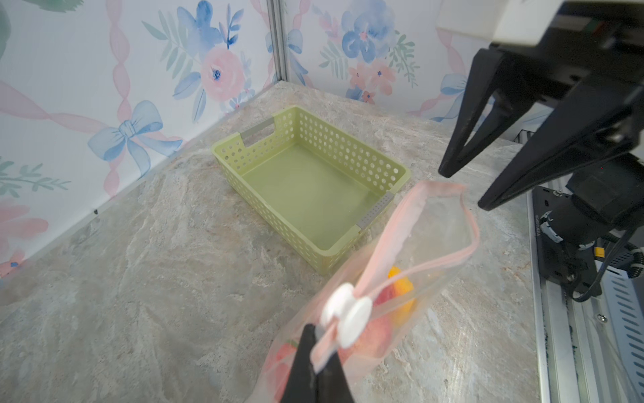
Q: Camera-to-point at (569, 271) range? Measure in meters. Format: JSON
A: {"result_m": 0.34}
Q: The point at (57, 187) and the point at (325, 258): which is further from the camera? Format: JSON
A: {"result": "point at (57, 187)"}
Q: Need the farther of the point at (266, 41) and the point at (480, 340) from the camera. Format: JSON
A: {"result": "point at (266, 41)"}
Q: Tell me how far into the scene the point at (190, 368) sits, measured from the camera. Measure in meters. Format: JSON
A: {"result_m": 0.28}
Q: If I drew a straight line from the point at (57, 187) to the point at (190, 368), how long would it be? Measure in meters. Format: JSON
A: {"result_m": 0.38}
